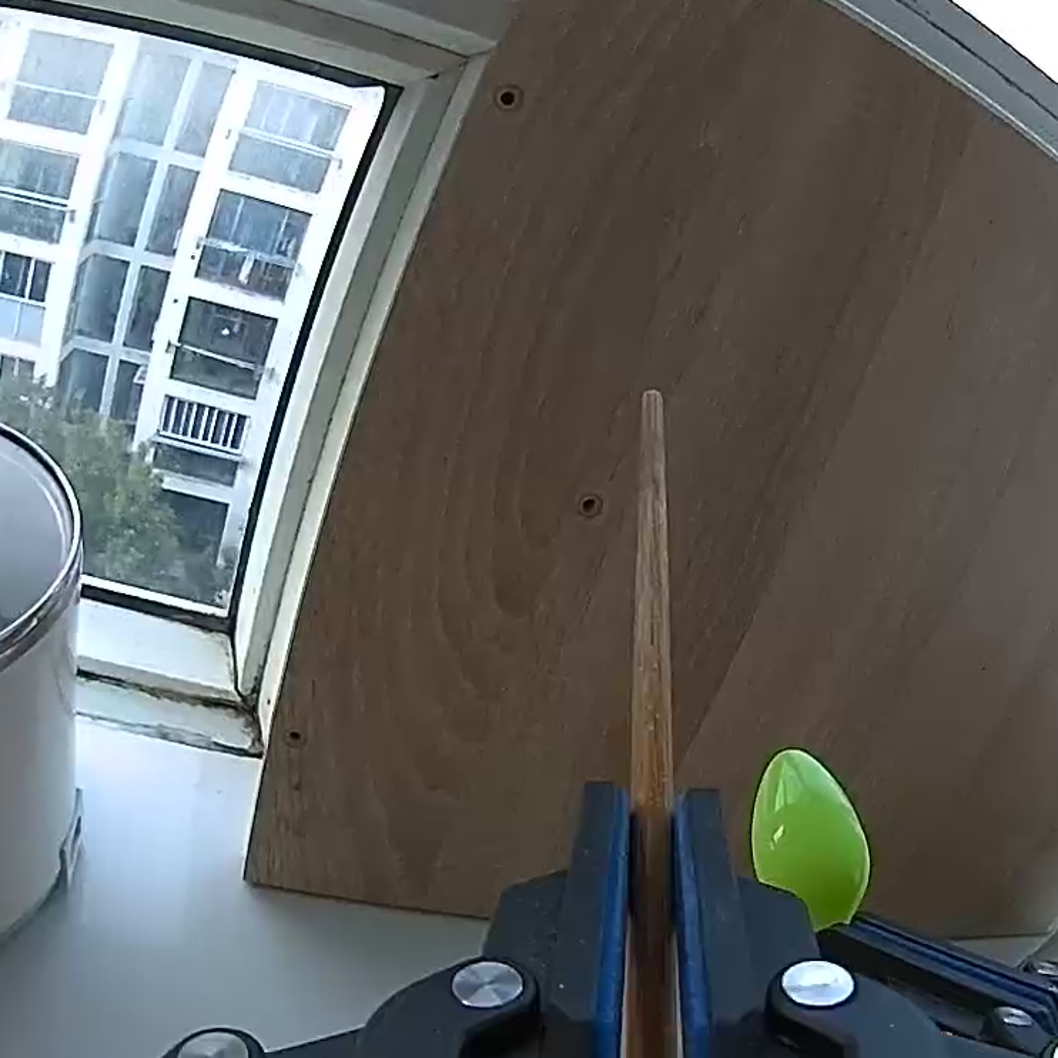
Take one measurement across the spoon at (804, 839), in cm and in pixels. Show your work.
Physical span ≈ 2.6 cm
Edges: (750, 839), (869, 839)
Apparent span = 869 - 750 = 119 px
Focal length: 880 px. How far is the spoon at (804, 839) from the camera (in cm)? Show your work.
Depth = focal length × physical span / apparent span = 880 × 2.6 / 119 = 19.2 cm
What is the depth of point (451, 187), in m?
0.26
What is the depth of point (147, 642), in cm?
40.6
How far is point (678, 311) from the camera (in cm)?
29.5
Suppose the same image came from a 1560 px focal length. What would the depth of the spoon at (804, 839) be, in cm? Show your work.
Depth = focal length × physical span / apparent span = 1560 × 2.6 / 119 = 34.1 cm
